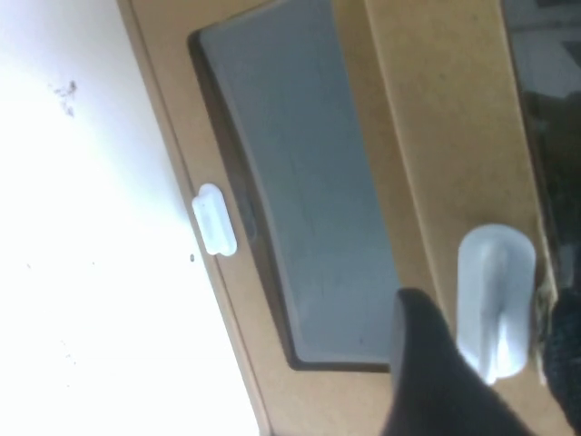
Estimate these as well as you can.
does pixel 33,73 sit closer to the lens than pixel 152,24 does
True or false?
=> True.
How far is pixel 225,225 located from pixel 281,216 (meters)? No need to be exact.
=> About 0.03 m.
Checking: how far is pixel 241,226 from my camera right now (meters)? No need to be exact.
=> I'd say 0.28 m.
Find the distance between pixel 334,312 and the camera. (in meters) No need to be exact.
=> 0.28 m.
